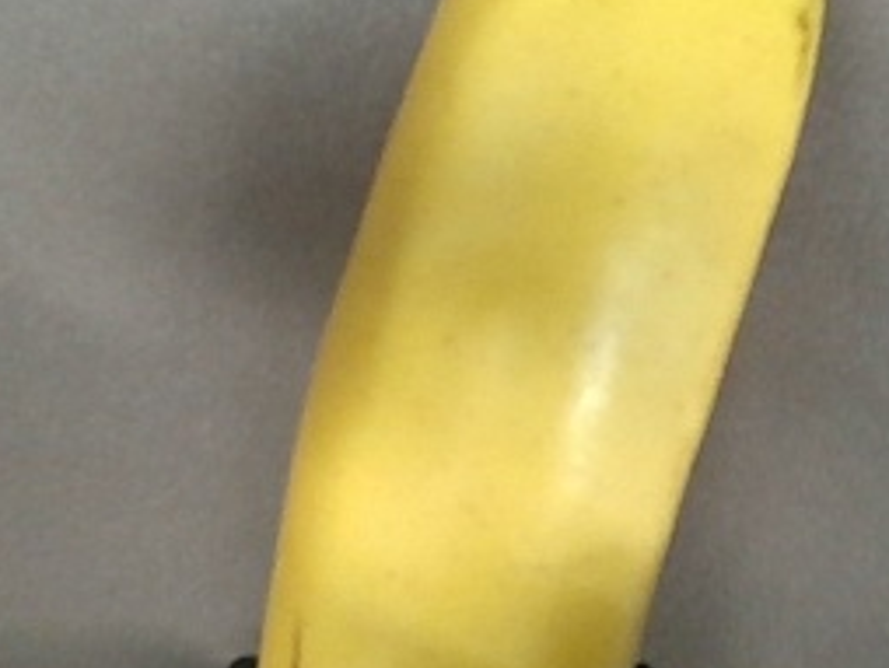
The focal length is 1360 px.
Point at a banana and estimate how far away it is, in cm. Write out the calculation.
Position in the image: (589, 152)
Edge pixels: (317, 371), (691, 462)
Size in pixels = √((691 - 317)² + (462 - 371)²) = 385 px
Real size ≈ 3.6 cm
Distance from the camera = focal length · real size / size in pixels = 1360 · 3.6 / 385 = 12.7 cm
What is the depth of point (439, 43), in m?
0.127
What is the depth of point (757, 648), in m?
0.165
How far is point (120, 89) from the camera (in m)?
0.149
